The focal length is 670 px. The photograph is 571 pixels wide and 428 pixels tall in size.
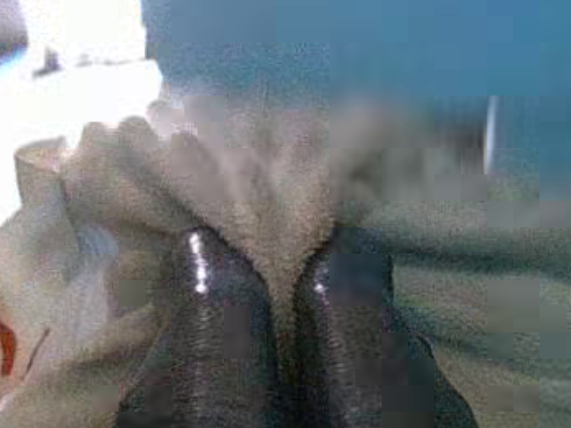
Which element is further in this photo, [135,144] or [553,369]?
[135,144]

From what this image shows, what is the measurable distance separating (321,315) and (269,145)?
4.4 centimetres

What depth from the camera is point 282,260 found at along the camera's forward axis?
0.09m

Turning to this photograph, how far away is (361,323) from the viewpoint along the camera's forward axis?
0.07 meters

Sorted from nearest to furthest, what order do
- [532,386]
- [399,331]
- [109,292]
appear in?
1. [399,331]
2. [532,386]
3. [109,292]

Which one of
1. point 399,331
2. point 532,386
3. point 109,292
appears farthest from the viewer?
point 109,292

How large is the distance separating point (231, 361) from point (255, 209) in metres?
0.04

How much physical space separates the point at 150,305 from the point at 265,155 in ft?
0.10

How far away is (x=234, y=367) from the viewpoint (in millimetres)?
63

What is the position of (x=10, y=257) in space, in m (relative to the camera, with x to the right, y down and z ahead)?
(-0.054, 0.009, 0.129)

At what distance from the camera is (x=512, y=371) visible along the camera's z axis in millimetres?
94

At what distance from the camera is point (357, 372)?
65 millimetres

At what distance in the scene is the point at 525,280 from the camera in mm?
107

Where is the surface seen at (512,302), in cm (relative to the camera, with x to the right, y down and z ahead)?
(3.4, 1.3, 10.3)

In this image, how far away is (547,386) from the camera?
9.1 centimetres

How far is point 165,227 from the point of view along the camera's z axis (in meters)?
0.11

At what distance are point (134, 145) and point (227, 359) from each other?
6.3 cm

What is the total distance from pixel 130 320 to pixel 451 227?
5.5cm

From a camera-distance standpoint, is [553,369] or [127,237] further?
[127,237]

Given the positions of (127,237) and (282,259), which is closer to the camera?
(282,259)

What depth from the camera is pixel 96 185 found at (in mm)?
121

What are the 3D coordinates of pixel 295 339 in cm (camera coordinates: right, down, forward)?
(0.1, 1.4, 7.4)
